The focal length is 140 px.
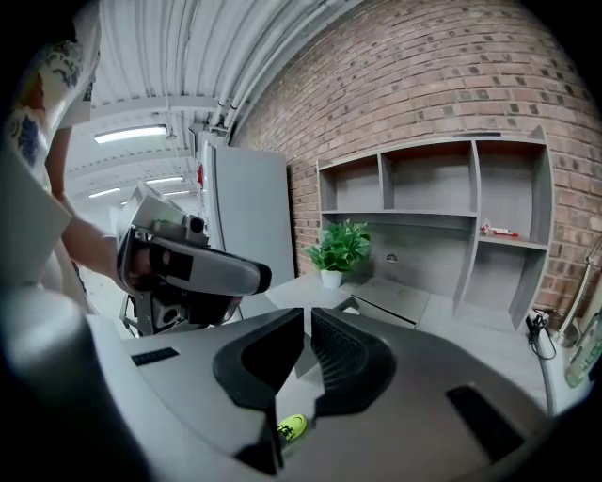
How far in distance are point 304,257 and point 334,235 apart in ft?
2.12

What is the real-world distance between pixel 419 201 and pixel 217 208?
1.00 meters

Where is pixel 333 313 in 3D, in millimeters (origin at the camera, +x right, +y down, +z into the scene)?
(21, 53, 96)

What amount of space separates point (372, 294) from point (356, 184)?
0.51 meters

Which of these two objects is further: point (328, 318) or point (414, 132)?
point (414, 132)

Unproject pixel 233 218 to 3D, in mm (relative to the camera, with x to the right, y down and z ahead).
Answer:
(-433, -130, 818)

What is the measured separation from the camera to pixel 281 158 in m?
0.97

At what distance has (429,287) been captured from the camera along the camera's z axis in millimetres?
469

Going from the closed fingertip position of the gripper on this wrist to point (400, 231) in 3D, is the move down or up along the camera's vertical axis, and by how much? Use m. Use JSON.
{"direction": "up", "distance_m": 0.091}

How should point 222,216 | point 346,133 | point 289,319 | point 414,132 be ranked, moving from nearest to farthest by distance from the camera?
1. point 289,319
2. point 414,132
3. point 346,133
4. point 222,216

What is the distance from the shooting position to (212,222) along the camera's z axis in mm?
739

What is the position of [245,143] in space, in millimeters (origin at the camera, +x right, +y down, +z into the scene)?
(-852, -1410, 1766)

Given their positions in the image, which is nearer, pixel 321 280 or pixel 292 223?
pixel 321 280

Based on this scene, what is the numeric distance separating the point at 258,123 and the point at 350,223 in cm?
175.7

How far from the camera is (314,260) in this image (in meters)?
0.61

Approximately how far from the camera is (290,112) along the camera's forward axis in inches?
36.59

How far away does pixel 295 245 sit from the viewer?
1.21m

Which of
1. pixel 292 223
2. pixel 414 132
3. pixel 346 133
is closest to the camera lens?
pixel 414 132

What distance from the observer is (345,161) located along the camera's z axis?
1.774 feet

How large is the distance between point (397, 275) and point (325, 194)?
527 mm

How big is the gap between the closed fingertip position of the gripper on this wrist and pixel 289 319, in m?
0.02

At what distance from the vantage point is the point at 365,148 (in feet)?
1.94

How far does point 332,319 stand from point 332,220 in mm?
704

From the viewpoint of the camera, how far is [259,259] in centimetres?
96.4

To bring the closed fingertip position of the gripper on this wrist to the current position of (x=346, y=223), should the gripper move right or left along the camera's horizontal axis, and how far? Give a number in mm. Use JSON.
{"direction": "right", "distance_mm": 161}

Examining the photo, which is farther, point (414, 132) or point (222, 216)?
point (222, 216)

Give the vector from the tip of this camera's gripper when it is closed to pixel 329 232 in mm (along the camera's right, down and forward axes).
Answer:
(104, -80, 433)
